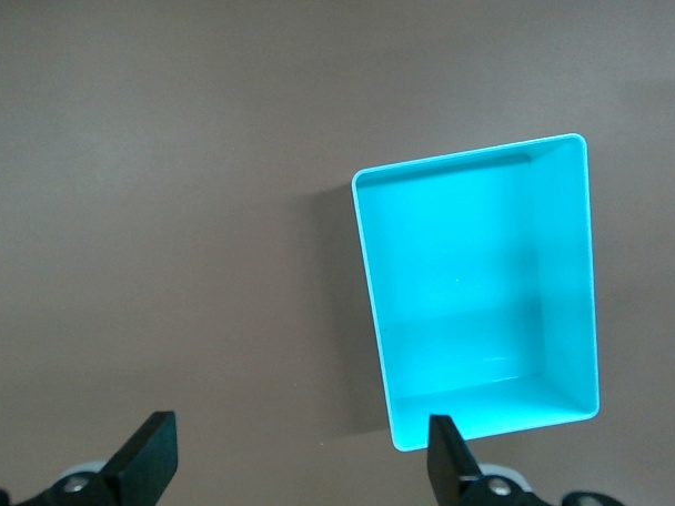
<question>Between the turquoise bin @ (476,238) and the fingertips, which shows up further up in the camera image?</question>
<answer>the turquoise bin @ (476,238)</answer>
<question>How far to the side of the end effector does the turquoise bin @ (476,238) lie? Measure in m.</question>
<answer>right by 0.195 meters</answer>
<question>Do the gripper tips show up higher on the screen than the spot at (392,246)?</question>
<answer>no</answer>
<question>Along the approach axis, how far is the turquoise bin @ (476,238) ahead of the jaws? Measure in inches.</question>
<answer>roughly 15.3 inches</answer>
